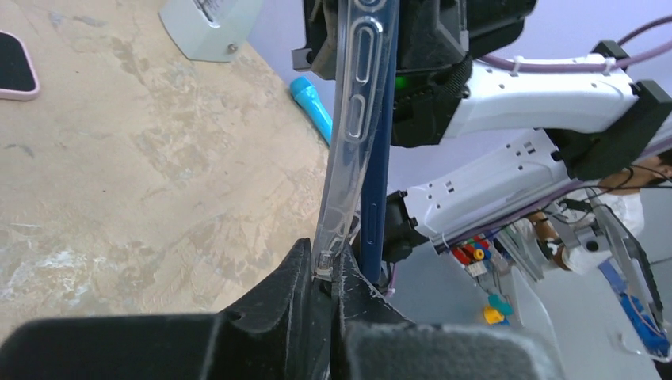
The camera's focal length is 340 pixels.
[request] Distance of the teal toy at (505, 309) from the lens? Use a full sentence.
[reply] The distance from the camera to the teal toy at (505, 309) comes out to 87.2 centimeters.
